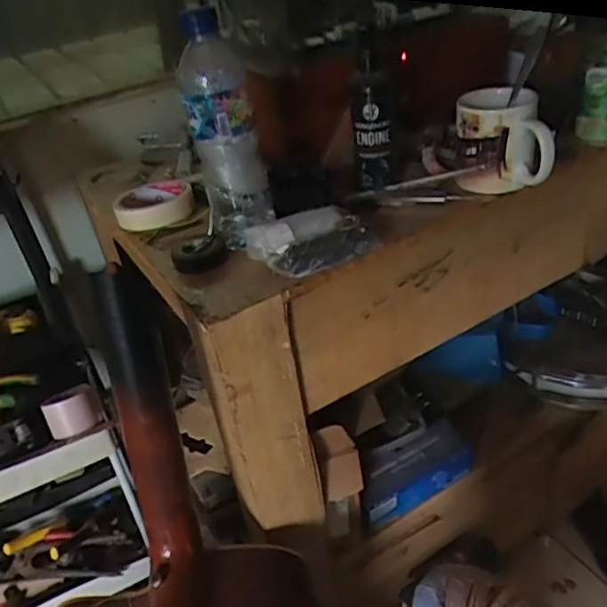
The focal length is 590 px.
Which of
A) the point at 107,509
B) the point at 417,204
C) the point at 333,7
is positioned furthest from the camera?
the point at 107,509

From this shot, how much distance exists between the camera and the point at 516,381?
0.967 metres

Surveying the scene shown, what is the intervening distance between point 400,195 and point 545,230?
0.202 meters

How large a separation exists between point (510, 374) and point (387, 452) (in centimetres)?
26.7

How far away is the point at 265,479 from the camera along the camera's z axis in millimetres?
630

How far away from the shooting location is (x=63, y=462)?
0.713 metres

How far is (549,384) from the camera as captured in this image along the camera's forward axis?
3.118 ft

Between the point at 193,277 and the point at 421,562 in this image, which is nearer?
the point at 193,277

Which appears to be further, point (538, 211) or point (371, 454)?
point (371, 454)

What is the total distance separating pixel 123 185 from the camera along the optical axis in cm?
81.2

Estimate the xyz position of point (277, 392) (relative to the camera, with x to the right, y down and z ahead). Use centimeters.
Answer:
(-2.6, 8.8, 58.4)

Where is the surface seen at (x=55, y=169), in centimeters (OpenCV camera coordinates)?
(-38.6, -20.8, 92.3)

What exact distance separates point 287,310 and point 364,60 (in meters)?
0.271

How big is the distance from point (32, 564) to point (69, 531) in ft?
0.208

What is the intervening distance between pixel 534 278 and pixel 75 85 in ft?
3.187

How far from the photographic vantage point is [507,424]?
0.962 meters

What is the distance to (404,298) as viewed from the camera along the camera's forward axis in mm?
640

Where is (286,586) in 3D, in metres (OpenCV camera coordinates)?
(-0.019, 0.316, 0.664)

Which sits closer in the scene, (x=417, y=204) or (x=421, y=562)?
(x=417, y=204)

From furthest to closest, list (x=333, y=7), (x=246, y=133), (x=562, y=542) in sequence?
(x=562, y=542)
(x=333, y=7)
(x=246, y=133)

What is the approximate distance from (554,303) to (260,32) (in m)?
0.630

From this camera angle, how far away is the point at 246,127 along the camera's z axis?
0.561 m

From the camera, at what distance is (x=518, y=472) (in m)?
1.040
